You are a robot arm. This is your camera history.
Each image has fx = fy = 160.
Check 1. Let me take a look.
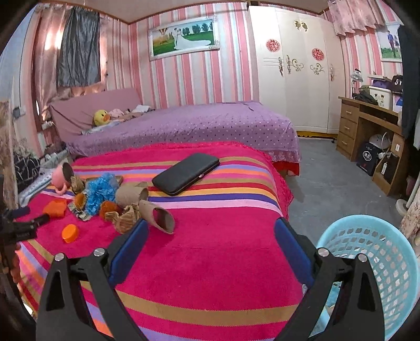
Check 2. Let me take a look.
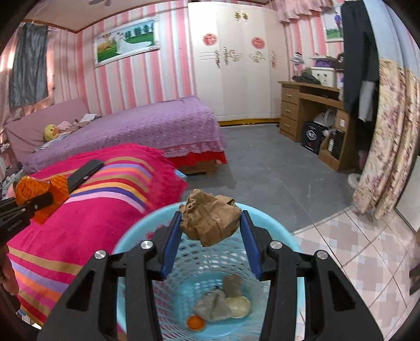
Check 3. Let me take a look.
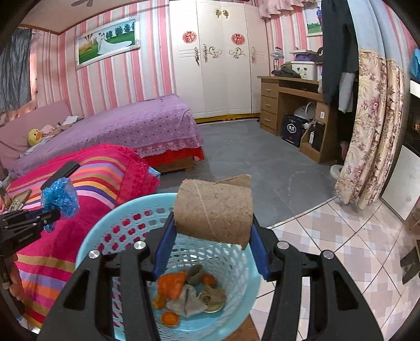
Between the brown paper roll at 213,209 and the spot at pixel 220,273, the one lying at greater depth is the spot at pixel 220,273.
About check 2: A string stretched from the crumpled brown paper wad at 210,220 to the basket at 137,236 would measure 169mm.
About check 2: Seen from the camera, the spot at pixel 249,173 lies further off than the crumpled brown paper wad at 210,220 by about 1164mm.
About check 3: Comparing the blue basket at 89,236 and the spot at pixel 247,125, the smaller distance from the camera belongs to the blue basket at 89,236.
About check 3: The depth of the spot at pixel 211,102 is 2340mm.
